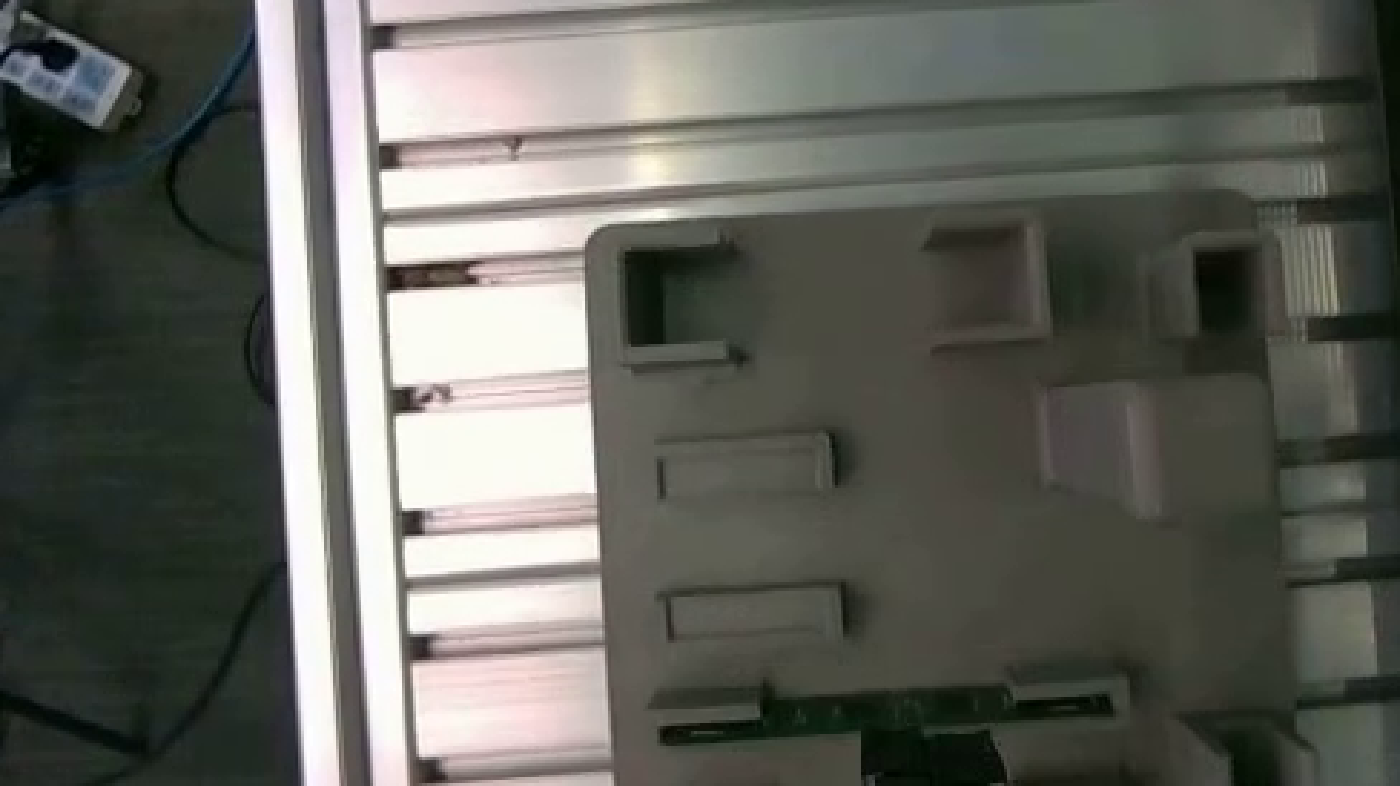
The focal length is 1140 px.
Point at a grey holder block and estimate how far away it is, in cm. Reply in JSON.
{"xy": [1246, 775], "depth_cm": 34.5}
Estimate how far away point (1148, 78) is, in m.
0.374
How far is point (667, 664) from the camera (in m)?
0.355
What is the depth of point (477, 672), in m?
0.363
